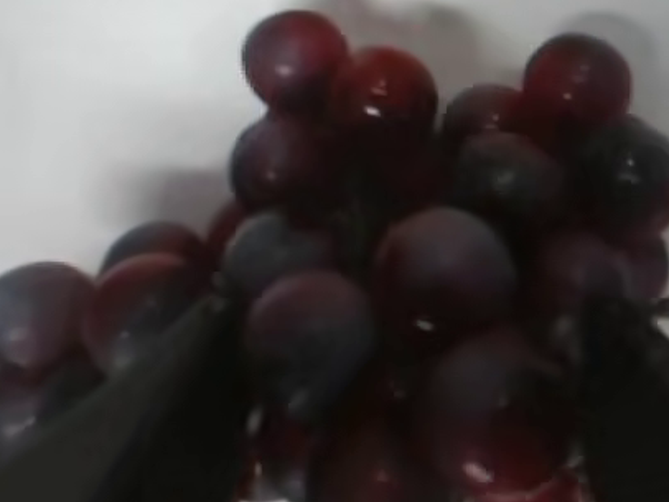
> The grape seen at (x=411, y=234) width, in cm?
2.0 cm.
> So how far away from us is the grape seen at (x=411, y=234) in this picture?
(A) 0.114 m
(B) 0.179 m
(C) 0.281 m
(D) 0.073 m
(A)
